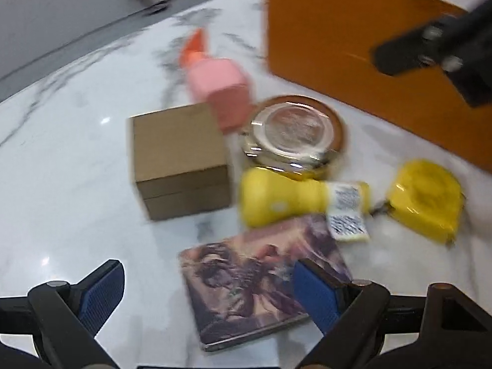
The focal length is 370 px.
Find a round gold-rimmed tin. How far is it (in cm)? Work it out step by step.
Pixel: (294, 135)
Edges: (249, 123), (342, 147)
Size in the image = √((342 - 249)² + (147 - 123)²) = 96 px
Real size ≈ 6.4 cm
Depth = focal length · real size / size in the image = 370 · 6.4 / 96 = 24.7 cm
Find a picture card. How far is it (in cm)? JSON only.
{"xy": [247, 283], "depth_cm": 18.7}
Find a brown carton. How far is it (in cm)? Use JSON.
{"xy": [180, 167], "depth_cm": 21.2}
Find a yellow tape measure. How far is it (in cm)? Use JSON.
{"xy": [428, 202], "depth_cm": 20.8}
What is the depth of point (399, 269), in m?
0.202
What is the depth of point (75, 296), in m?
0.102
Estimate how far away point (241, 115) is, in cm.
26.8
